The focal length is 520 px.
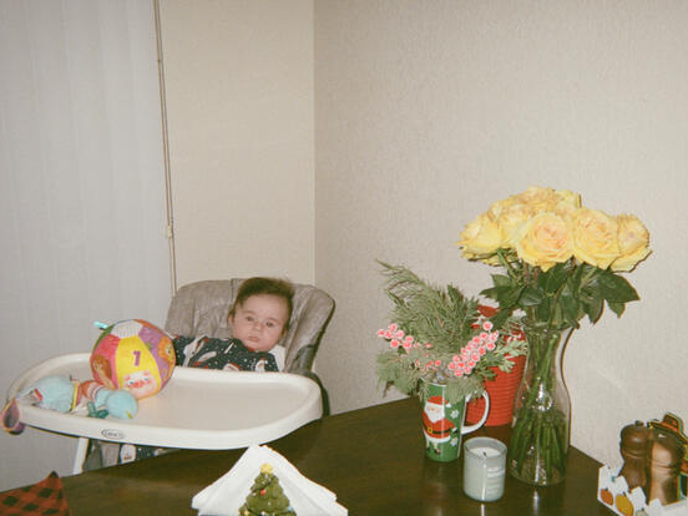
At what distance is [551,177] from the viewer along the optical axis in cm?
118

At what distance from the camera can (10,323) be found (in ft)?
7.05

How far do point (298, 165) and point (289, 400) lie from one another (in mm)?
1496

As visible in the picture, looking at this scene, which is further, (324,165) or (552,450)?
(324,165)

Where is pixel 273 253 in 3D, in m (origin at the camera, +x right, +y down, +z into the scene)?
(-0.35, -0.02, 2.61)

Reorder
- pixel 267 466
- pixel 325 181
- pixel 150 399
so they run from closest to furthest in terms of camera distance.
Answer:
pixel 267 466 → pixel 150 399 → pixel 325 181

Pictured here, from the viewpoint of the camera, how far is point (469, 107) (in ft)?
4.69

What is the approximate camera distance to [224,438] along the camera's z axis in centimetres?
112

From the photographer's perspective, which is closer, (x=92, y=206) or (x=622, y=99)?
(x=622, y=99)

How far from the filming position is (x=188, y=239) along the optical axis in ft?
7.91

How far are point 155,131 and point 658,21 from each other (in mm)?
1929

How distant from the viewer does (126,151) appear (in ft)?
7.28

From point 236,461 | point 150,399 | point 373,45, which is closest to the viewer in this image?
point 236,461

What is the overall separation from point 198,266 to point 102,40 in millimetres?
1018

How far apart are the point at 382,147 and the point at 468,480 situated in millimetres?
1244

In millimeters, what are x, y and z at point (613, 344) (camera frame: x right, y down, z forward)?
(563, 181, 1086)

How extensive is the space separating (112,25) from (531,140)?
177 cm

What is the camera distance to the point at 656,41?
935 millimetres

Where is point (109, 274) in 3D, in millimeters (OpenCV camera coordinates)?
(-1018, 73, 2269)

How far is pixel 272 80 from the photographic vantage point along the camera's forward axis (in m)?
2.47

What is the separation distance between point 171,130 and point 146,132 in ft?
0.35

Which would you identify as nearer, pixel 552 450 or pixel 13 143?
pixel 552 450

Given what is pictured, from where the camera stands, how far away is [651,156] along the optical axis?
963 mm
